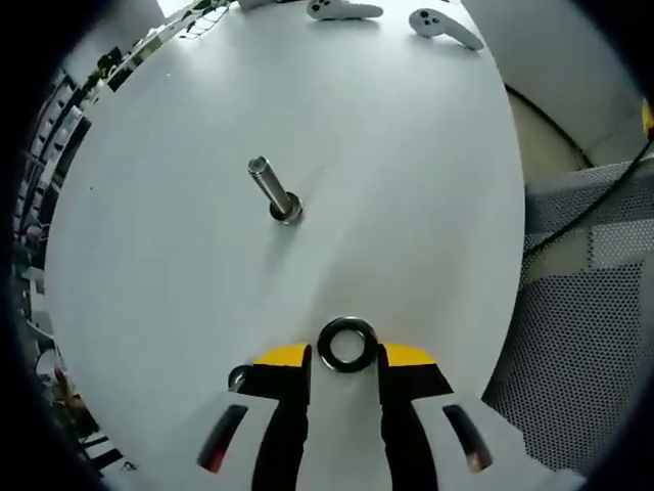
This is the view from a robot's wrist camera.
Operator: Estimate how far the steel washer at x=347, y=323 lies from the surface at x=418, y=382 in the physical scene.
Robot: 2.5 inches
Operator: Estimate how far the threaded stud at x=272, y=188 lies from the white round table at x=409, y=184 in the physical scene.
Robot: 3.8 inches
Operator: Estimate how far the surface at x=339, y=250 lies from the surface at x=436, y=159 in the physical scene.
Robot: 4.2 inches
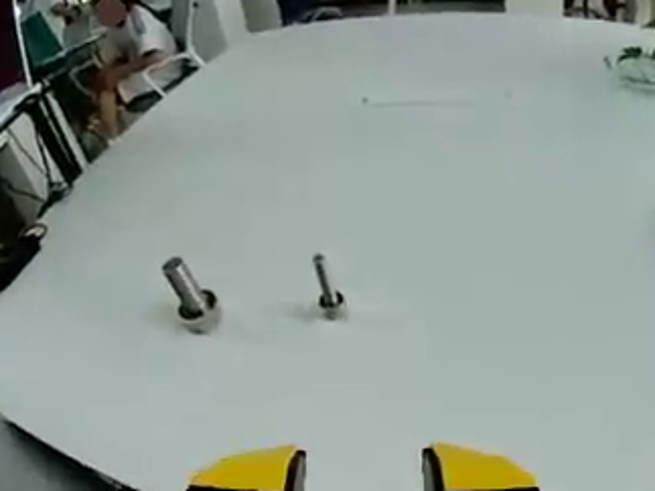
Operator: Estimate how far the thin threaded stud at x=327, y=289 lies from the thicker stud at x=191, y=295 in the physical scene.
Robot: 4.3 inches
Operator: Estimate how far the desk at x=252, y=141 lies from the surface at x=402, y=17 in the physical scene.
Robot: 27.7 inches
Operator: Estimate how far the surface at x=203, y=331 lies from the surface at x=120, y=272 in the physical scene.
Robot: 6.2 inches
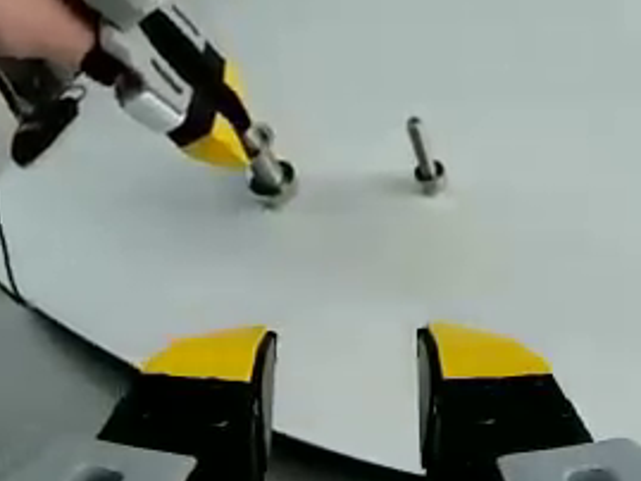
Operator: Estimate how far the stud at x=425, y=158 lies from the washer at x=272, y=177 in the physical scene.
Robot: 4.2 inches
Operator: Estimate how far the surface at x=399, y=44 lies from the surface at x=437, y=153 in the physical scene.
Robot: 5.7 inches
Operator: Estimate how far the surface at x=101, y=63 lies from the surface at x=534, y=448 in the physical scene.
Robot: 9.6 inches
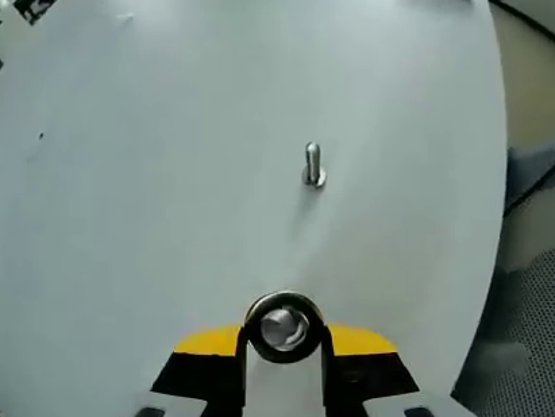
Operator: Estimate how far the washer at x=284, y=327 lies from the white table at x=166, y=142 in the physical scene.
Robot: 9.0 inches
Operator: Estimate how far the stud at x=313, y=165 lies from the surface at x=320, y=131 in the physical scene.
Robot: 2.6 inches
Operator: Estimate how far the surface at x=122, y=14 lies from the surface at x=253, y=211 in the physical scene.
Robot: 18.9 inches
